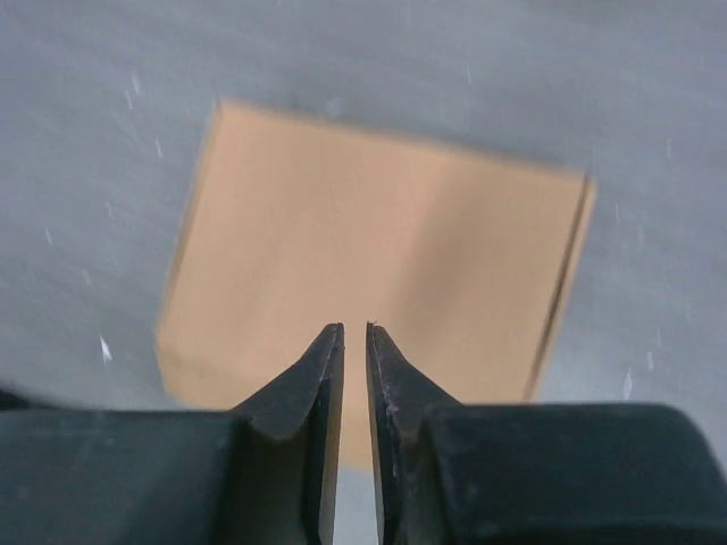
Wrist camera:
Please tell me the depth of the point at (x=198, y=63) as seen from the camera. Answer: 0.391 meters.
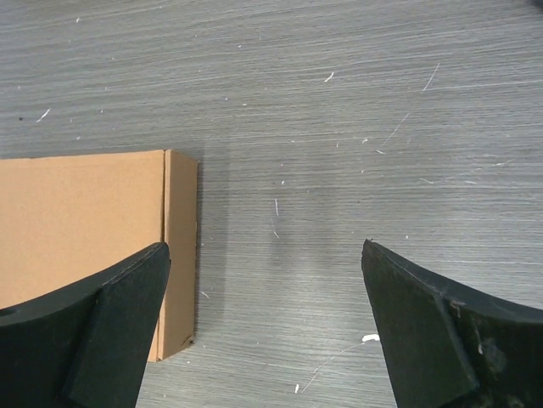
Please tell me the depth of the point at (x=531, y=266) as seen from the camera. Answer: 0.275 meters.
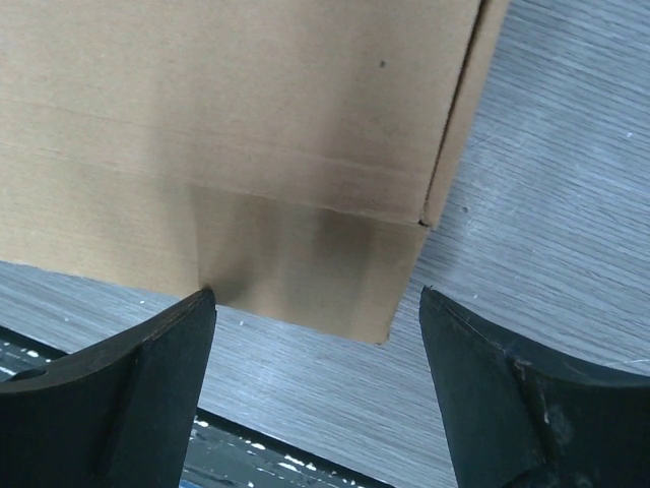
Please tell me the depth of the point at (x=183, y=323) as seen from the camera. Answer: 0.117 meters.
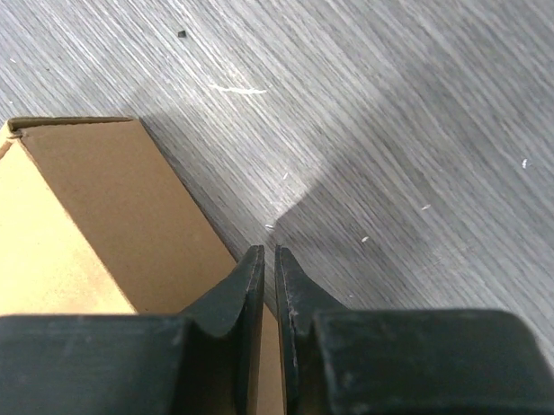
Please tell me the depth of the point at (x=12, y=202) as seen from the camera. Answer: 0.113 meters.
